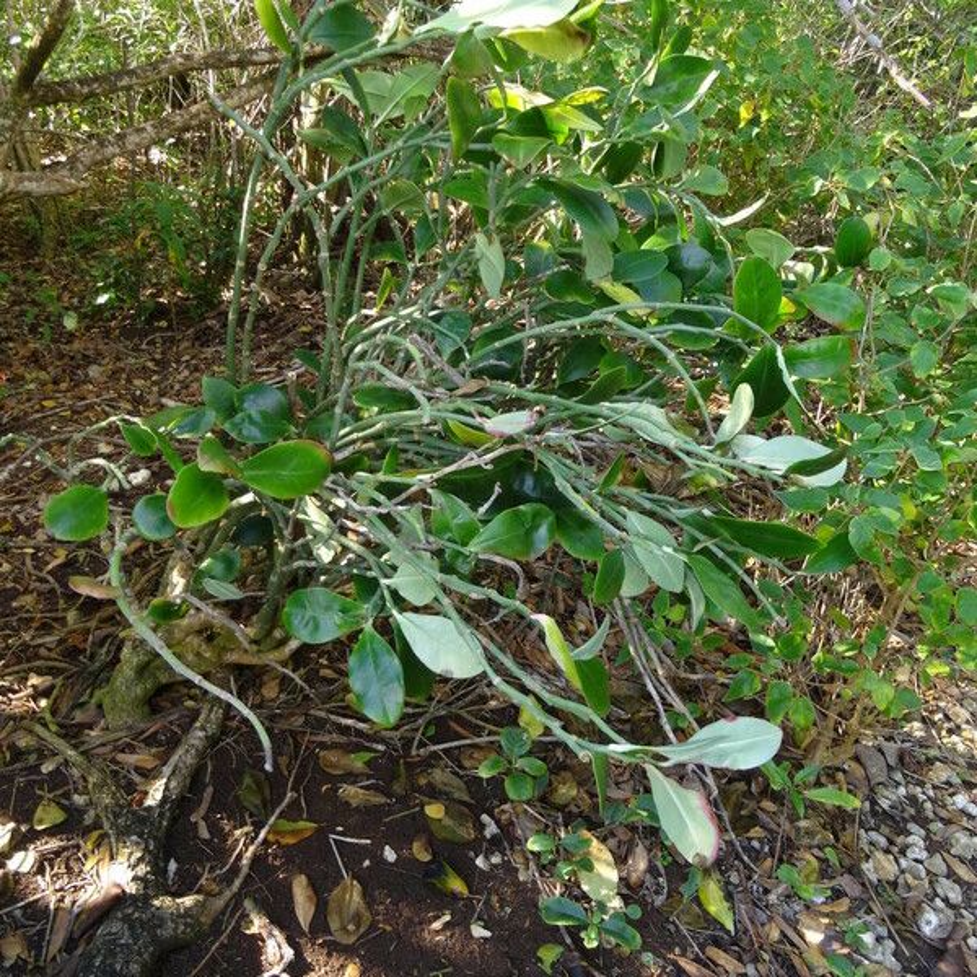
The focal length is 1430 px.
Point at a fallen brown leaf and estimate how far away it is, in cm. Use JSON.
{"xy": [347, 911], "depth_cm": 163.5}
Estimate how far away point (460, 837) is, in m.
1.749
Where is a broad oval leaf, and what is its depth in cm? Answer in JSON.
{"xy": [727, 744], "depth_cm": 118.2}
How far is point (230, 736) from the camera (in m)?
1.759
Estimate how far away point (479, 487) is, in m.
1.465
